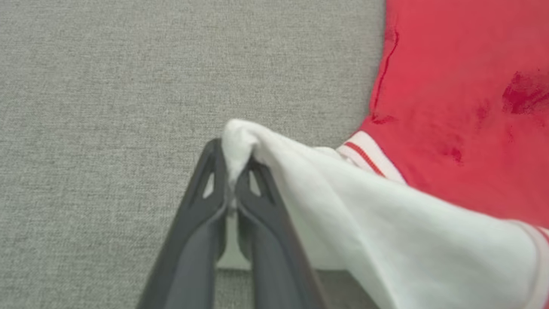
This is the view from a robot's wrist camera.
depth from camera for pixel [194, 209]
In inches, please. Tell me briefly.

The camera sees pixel [194, 209] at a depth of 3.1 inches.

In this picture, how far from the camera is pixel [65, 273]? In inches, please. Tell me briefly.

Pixel [65, 273] is at a depth of 5.2 inches.

depth of pixel [254, 92]
In inches, please. Tell me briefly.

Along the camera's viewing axis, pixel [254, 92] is 7.7 inches out.

Of pixel [364, 34] and pixel [170, 86], which one is farther from the camera? Tell me briefly.

Of pixel [170, 86] and pixel [364, 34], the one farther from the camera is pixel [364, 34].

Guess how far pixel [29, 151] is from the lens. In inches, please. Tell me briefly.

The camera sees pixel [29, 151] at a depth of 6.2 inches.

I'd like the distance from the camera to pixel [395, 53]. In inches, please. Tell me briefly.

The camera sees pixel [395, 53] at a depth of 8.9 inches.

